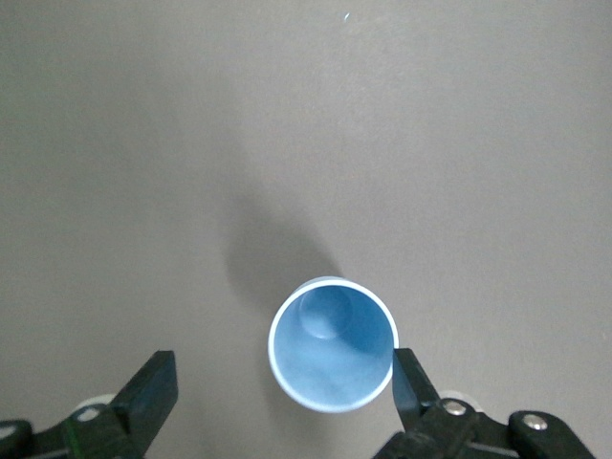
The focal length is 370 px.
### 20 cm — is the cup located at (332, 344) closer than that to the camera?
nope

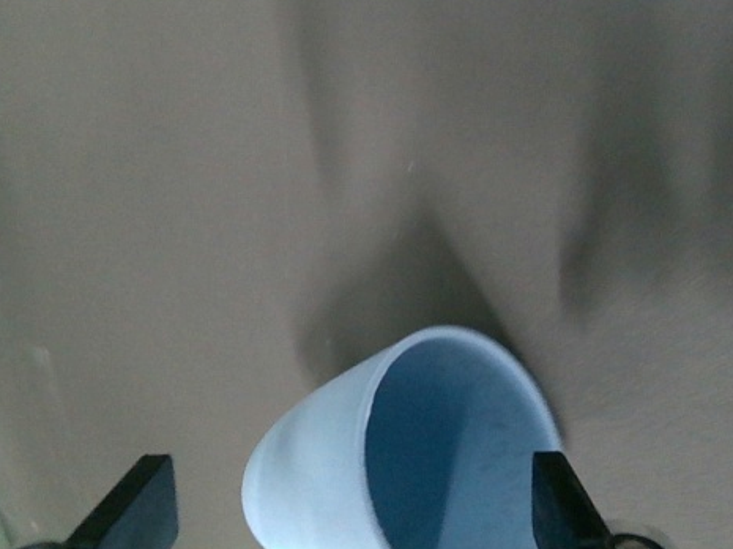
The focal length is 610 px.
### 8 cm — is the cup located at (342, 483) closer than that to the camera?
nope

